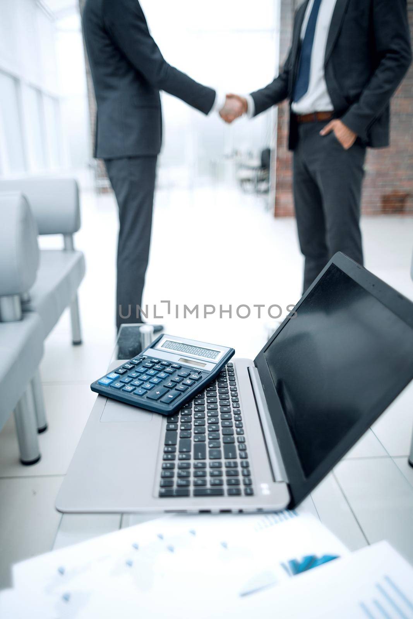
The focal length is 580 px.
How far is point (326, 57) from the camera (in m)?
2.003
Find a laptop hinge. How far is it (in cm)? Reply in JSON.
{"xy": [267, 428], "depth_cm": 93.1}
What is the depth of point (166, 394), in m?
0.997
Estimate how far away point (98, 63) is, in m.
2.065
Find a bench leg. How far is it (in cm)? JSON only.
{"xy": [26, 429], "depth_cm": 156.0}
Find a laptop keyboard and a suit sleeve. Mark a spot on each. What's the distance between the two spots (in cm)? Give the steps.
Laptop keyboard: pixel (208, 444), depth ≈ 89.7 cm
Suit sleeve: pixel (273, 89), depth ≈ 235.3 cm
Difference in the image plane ≈ 113.7 cm
Depth difference = 235.3 - 89.7 = 145.6 cm
Total distance = √(difference in the image plane² + depth difference²) = √(113.7² + 145.6²) = 184.7 cm
